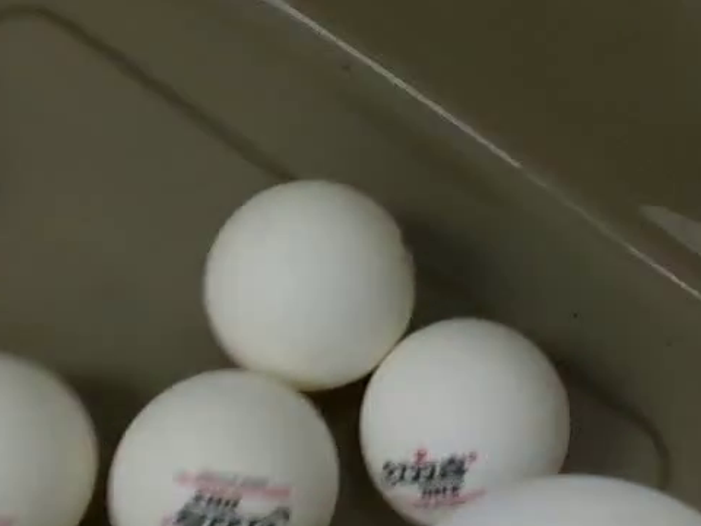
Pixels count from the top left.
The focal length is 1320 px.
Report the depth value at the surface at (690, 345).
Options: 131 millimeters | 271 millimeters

271 millimeters

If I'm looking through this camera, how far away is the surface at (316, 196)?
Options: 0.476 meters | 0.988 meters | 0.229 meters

0.229 meters

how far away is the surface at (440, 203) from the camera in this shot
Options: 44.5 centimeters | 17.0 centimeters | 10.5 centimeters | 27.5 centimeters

27.5 centimeters

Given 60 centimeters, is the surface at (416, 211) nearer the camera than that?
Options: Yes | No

Yes

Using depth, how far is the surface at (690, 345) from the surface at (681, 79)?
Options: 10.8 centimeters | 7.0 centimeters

7.0 centimeters

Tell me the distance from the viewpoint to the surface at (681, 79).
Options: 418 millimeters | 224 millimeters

224 millimeters

